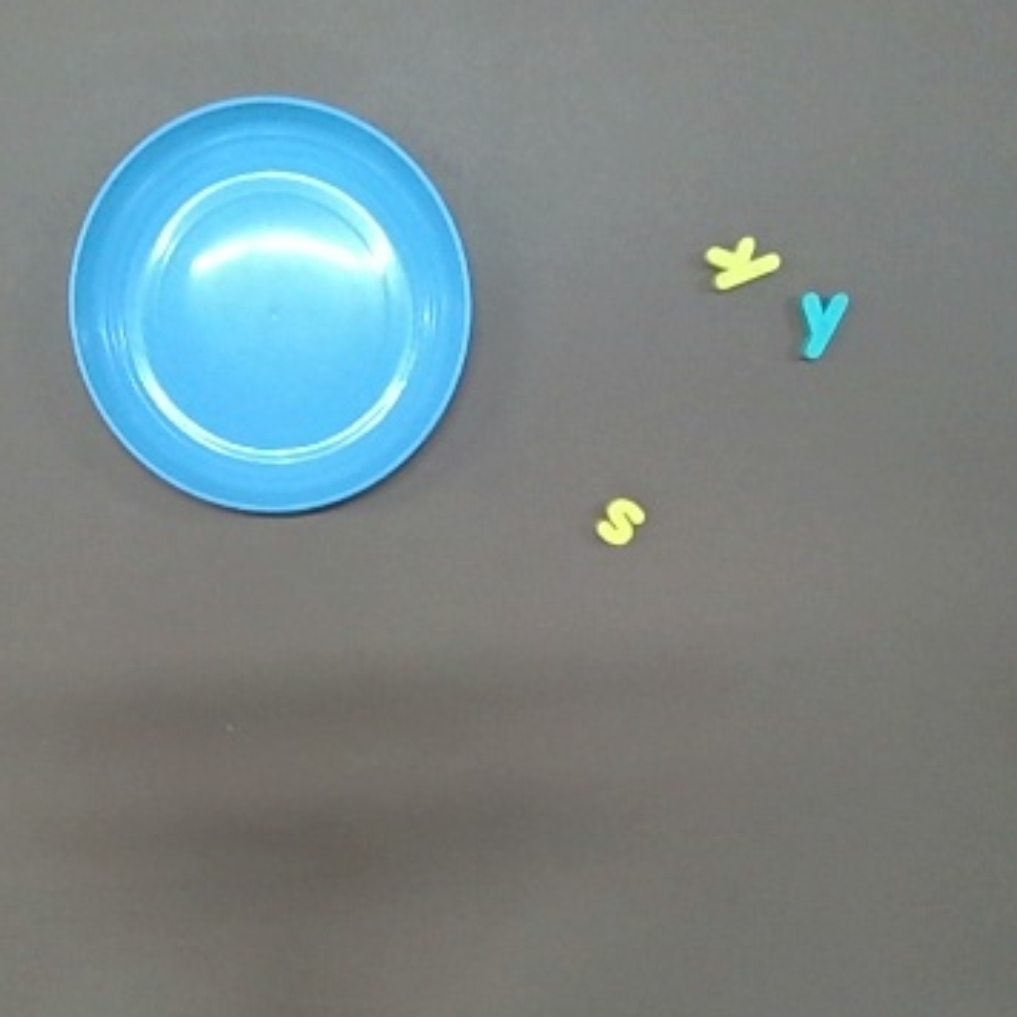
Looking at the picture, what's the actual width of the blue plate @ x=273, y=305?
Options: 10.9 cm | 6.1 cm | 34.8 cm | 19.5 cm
19.5 cm
